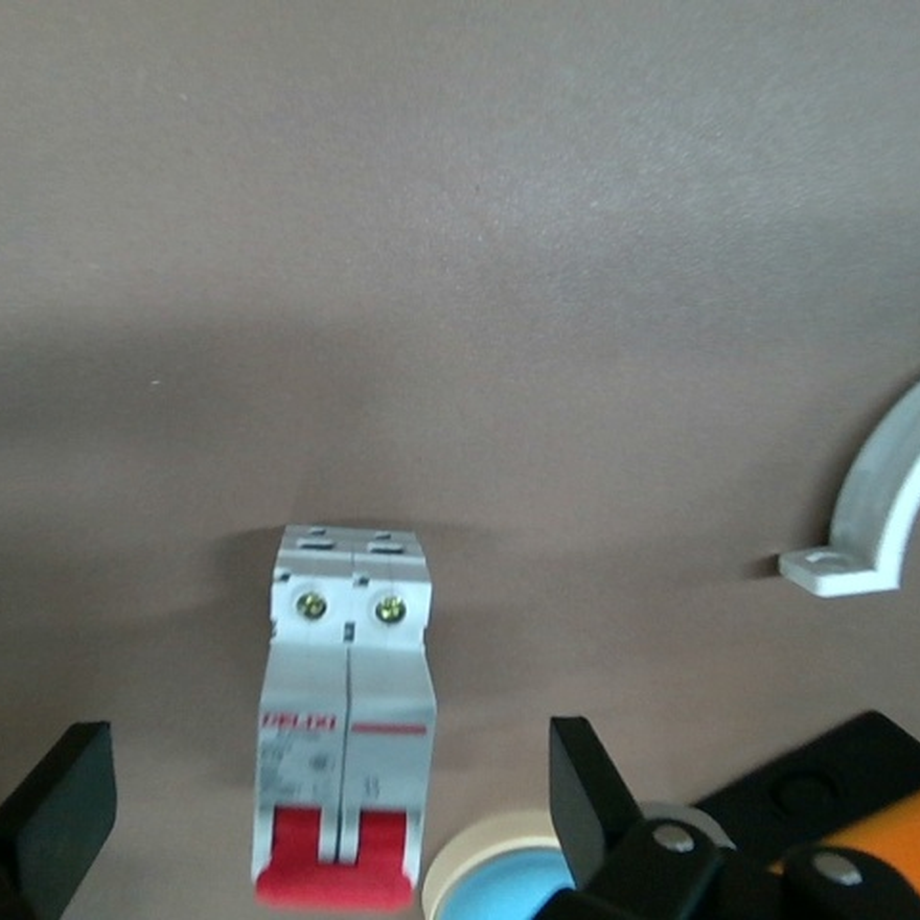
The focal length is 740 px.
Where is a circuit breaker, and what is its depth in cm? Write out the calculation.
Position in the image: (345, 769)
Opposite edges: (260, 713), (436, 725)
Size in pixels = √((436 - 260)² + (725 - 713)²) = 176 px
Actual size ≈ 3.6 cm
Depth = focal length · actual size / size in pixels = 740 · 3.6 / 176 = 15.1 cm
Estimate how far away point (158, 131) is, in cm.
17.9
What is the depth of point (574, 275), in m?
0.19
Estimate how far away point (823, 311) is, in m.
0.20
